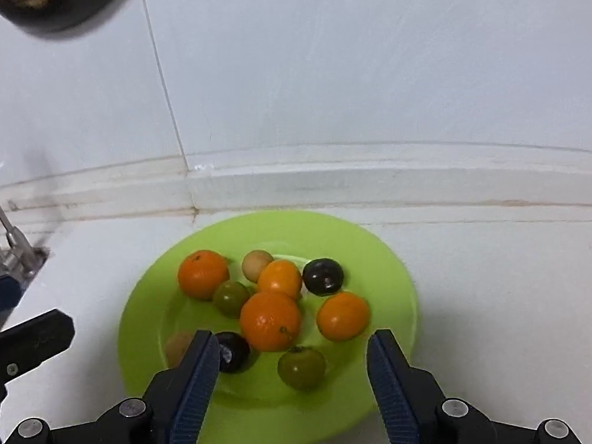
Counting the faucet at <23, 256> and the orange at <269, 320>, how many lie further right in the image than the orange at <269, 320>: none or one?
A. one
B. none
B

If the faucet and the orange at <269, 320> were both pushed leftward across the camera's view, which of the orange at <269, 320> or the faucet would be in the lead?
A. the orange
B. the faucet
B

